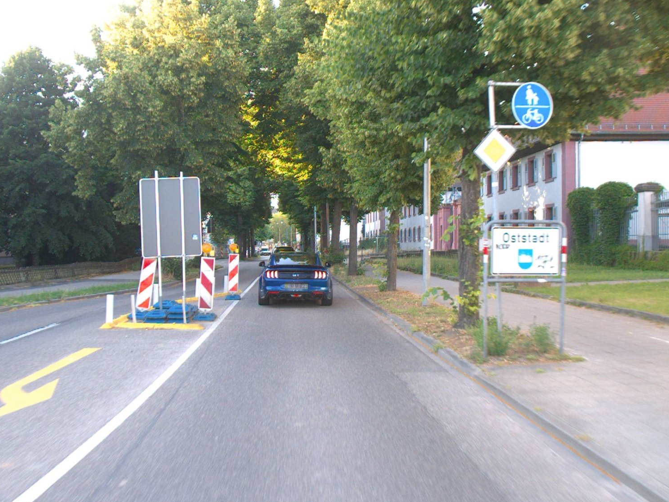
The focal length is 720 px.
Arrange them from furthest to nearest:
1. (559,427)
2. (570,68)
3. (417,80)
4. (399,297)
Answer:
(399,297), (417,80), (570,68), (559,427)

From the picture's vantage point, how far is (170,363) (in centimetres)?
945

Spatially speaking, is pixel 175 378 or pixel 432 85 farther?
pixel 432 85

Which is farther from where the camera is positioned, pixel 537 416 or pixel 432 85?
pixel 432 85

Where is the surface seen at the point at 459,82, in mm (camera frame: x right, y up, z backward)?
(1861, 2396, -10820)

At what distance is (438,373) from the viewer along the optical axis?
8.99 m

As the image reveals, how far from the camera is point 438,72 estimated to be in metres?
10.9

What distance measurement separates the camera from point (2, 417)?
20.9ft

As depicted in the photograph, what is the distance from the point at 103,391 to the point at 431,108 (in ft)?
21.2

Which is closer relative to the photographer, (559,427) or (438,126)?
(559,427)

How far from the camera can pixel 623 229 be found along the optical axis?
113ft

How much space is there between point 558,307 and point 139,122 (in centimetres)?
1963

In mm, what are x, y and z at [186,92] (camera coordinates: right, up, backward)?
(-6243, 6385, -30413)

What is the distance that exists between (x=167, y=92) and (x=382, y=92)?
851 inches

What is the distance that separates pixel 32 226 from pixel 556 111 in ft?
117

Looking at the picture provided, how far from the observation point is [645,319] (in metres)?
12.8

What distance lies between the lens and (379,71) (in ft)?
37.8

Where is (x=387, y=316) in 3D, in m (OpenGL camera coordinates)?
(1.13, -1.35, -15.68)

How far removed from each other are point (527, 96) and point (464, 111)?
3.91 ft

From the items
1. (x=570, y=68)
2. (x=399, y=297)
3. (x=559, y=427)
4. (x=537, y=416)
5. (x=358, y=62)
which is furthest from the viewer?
(x=399, y=297)

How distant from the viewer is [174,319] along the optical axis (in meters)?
14.4

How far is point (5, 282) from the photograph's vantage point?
24.7 metres

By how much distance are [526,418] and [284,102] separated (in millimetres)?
33701
